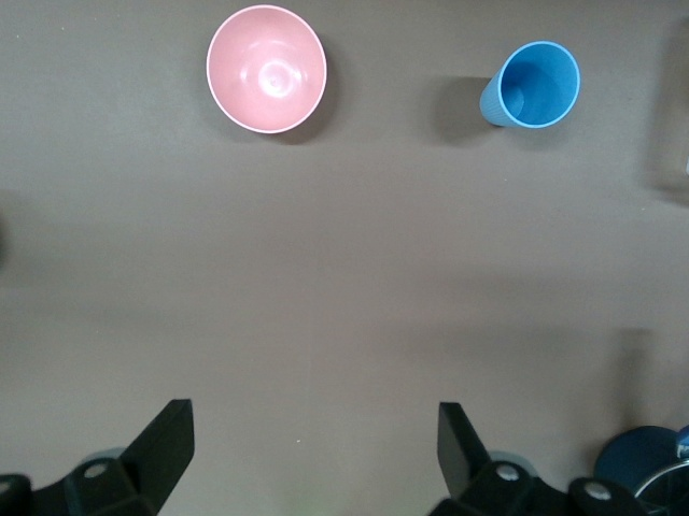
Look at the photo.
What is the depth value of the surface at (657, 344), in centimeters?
The surface at (657, 344) sits about 57.9 cm away.
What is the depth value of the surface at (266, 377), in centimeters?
The surface at (266, 377) sits about 59.5 cm away.
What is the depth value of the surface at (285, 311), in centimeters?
The surface at (285, 311) sits about 57.5 cm away.
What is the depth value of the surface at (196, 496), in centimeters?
The surface at (196, 496) sits about 63.7 cm away.
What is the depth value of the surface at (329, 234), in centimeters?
The surface at (329, 234) sits about 55.4 cm away.
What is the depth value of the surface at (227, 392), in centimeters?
The surface at (227, 392) sits about 60.1 cm away.
